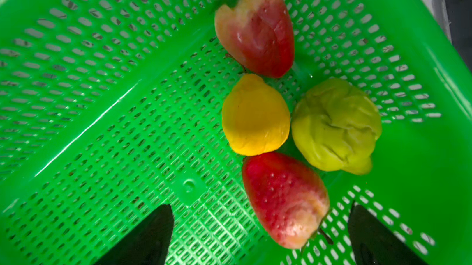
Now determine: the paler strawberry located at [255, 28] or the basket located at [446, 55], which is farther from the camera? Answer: The paler strawberry.
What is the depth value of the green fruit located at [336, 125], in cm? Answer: 13.6 cm.
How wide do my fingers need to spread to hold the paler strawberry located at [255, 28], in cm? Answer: 5.3 cm.
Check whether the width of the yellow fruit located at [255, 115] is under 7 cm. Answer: Yes.
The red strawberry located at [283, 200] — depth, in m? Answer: 0.148 m.
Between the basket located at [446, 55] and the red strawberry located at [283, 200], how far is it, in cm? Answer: 13.3 cm.
